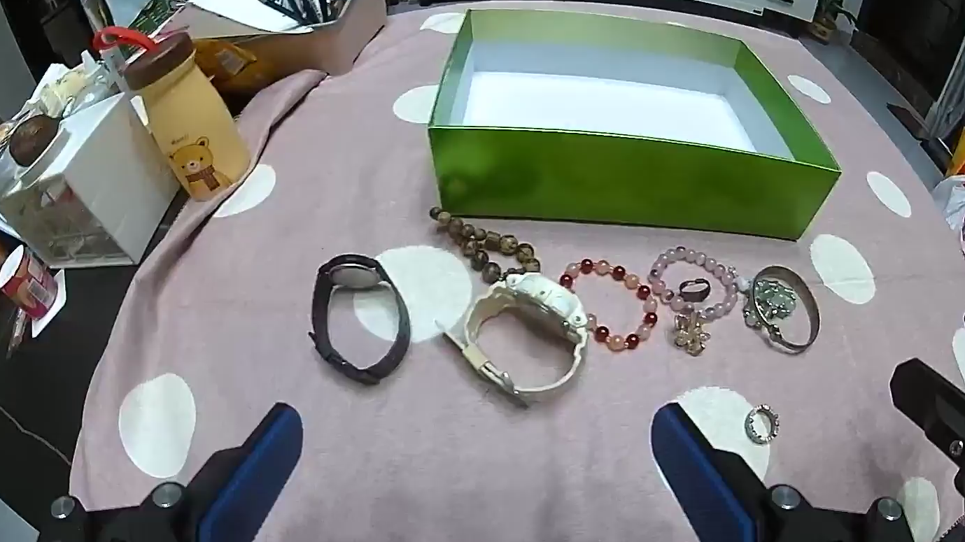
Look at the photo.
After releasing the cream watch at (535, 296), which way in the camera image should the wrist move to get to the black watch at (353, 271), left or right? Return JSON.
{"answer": "left"}
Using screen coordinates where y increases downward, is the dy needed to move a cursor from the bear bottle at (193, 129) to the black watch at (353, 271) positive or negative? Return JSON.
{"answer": "positive"}
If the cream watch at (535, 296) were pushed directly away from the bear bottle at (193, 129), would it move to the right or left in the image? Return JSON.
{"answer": "right"}
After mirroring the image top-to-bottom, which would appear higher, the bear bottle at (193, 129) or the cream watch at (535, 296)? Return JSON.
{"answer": "the cream watch"}
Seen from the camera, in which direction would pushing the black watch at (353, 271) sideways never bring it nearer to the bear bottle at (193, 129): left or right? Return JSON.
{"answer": "right"}
